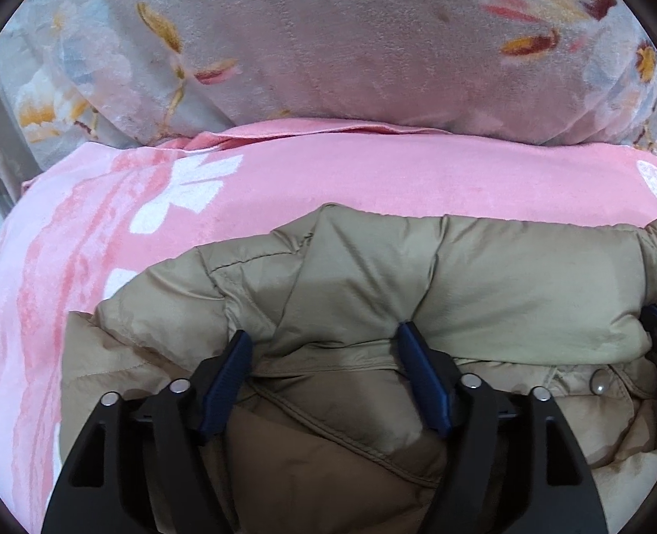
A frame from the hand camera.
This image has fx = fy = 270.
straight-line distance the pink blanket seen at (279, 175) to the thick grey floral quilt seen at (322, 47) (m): 0.109
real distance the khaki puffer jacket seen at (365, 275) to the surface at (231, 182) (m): 0.147
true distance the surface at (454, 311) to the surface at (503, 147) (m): 0.190
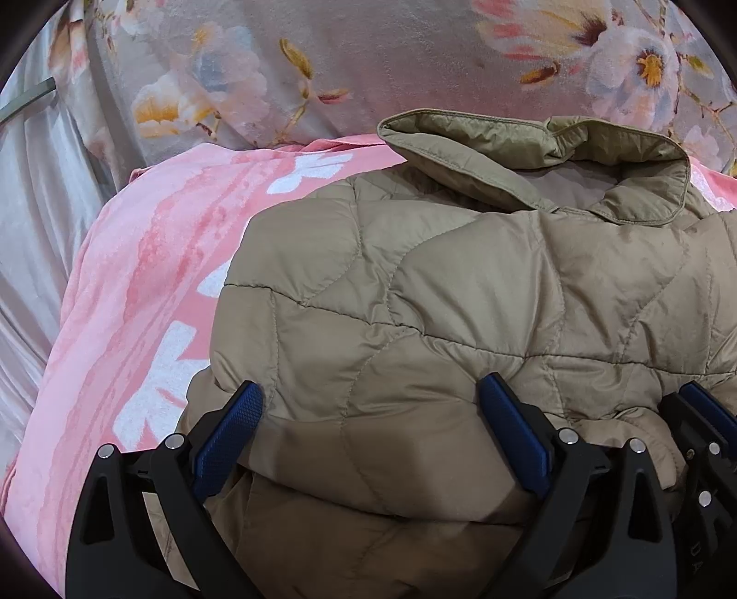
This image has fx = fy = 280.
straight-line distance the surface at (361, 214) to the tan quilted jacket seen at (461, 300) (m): 0.084
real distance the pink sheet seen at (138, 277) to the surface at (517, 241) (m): 0.371
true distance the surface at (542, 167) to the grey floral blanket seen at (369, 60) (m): 0.231
